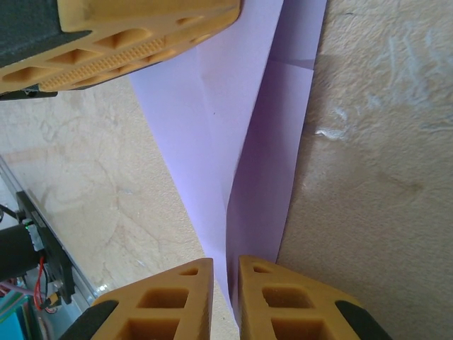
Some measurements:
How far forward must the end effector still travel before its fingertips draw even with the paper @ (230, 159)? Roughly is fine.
About 2cm.
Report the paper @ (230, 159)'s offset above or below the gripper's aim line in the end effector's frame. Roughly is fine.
Up: 3cm.
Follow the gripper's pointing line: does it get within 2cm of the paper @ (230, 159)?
No.
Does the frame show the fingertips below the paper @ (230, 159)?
Yes.
